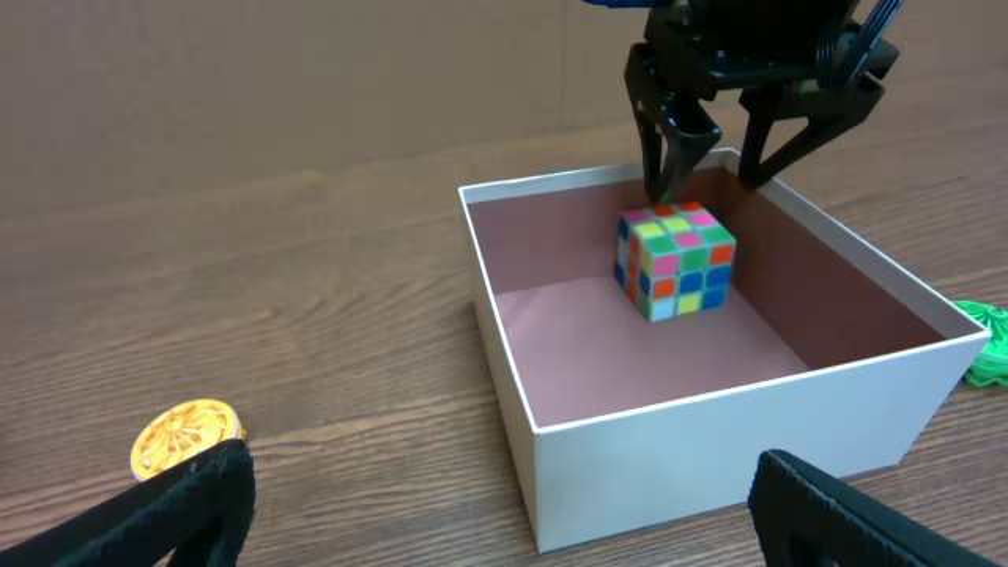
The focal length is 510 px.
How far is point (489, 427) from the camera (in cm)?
28.6
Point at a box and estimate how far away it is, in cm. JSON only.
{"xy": [659, 451], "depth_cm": 19.7}
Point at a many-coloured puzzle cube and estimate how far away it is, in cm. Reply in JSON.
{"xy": [678, 244], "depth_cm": 32.0}
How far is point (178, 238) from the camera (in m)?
0.47
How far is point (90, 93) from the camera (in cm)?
47.0
